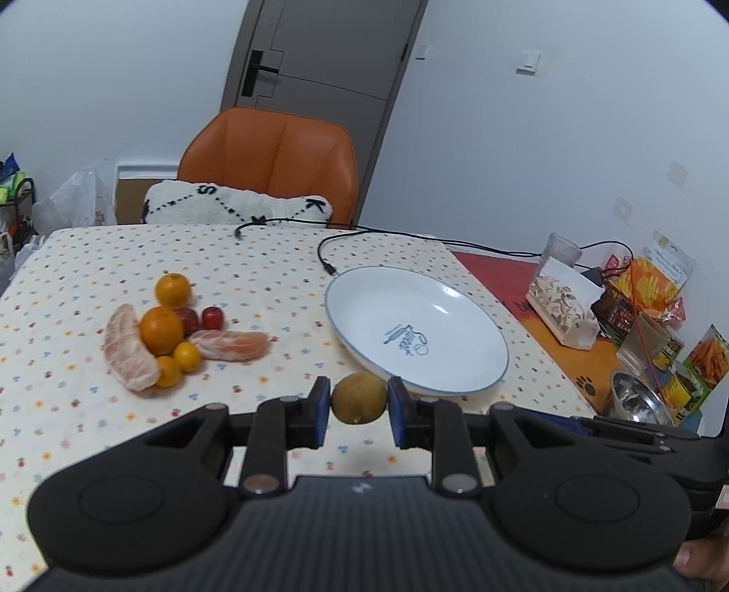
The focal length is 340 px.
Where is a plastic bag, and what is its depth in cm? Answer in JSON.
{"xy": [82, 202], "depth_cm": 102.4}
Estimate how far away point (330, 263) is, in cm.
47.5
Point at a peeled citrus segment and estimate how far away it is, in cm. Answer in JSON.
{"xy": [231, 346], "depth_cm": 26.9}
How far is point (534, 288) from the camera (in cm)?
56.0
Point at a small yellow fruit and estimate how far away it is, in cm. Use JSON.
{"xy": [186, 354], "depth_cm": 24.5}
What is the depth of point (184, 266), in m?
0.373
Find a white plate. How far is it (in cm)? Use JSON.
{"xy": [406, 325], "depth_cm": 38.8}
